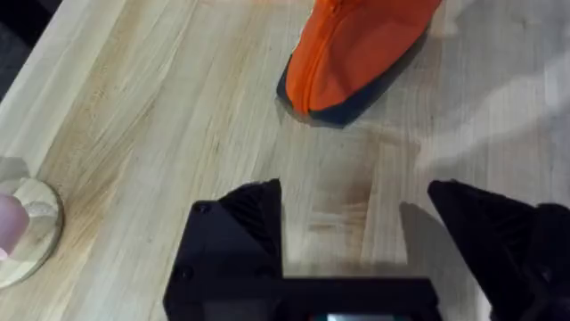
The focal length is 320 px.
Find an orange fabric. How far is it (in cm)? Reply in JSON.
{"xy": [361, 32], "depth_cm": 24.7}
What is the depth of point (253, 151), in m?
0.30
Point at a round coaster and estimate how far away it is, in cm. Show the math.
Pixel: (36, 196)
Endpoints: (31, 178), (31, 274)
Size in the image = 274 − 178 = 96 px
Actual size ≈ 8.9 cm
Distance = focal length × actual size ÷ size in the image = 320 × 8.9 ÷ 96 = 29.7 cm
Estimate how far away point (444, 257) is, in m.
0.25
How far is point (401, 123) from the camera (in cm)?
29.8
